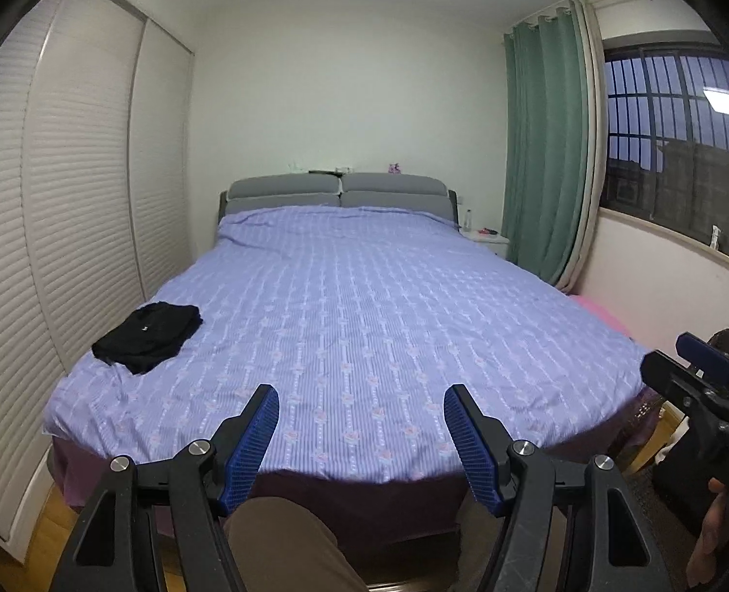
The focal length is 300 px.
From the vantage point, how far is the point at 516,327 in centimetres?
77.1

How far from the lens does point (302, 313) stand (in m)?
0.804

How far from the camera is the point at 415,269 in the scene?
1.192m

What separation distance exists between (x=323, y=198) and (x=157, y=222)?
1261mm

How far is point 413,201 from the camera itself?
2211 millimetres

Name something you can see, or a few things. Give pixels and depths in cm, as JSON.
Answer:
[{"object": "bed", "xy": [365, 331], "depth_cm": 73.7}, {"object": "grey headboard", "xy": [332, 192], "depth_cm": 217.5}]

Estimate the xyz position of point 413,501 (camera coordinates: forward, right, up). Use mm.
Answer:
(407, 82, -340)

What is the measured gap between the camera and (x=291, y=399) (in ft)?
1.667

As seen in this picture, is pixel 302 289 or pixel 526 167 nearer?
pixel 302 289

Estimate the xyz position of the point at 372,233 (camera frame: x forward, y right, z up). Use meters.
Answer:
(1.715, 0.048, 0.363)

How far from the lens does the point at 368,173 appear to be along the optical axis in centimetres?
227.1

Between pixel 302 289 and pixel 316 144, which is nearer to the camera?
pixel 302 289

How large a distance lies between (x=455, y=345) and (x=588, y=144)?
1736 mm

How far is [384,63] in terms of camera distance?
198.8 centimetres

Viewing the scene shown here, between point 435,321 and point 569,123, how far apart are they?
6.178ft

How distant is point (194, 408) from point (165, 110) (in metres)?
2.280

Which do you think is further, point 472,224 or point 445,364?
point 472,224

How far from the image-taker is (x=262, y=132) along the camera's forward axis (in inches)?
83.48
